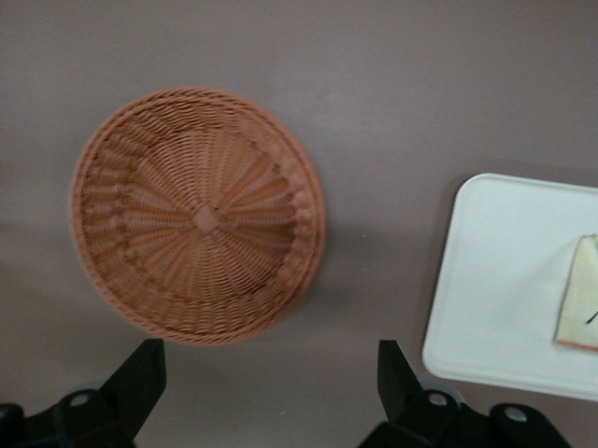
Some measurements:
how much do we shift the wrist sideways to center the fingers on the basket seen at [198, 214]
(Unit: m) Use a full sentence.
I need to move sideways to line up with the basket seen at [198, 214], and the move is 0.113m to the left.

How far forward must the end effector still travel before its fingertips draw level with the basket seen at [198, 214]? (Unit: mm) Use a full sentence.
Along the tool axis, the basket seen at [198, 214] sits beyond the tool tip by 290mm.

